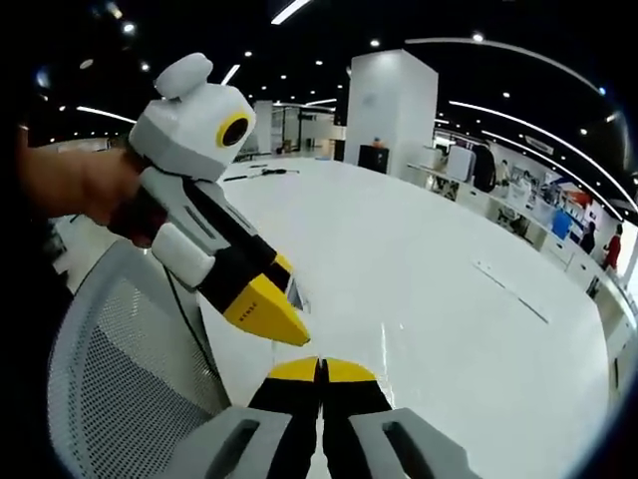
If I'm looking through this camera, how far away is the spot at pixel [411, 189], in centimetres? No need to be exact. Roughly 105 cm.
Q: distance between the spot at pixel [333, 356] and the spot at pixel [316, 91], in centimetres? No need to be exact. Roughly 607 cm.
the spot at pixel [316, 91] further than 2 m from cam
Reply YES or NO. YES.
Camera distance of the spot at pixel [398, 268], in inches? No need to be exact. Roughly 16 in.
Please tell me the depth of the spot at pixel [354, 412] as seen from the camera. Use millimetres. Roughly 59 mm.
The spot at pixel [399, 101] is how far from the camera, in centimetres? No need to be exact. Roughly 180 cm.
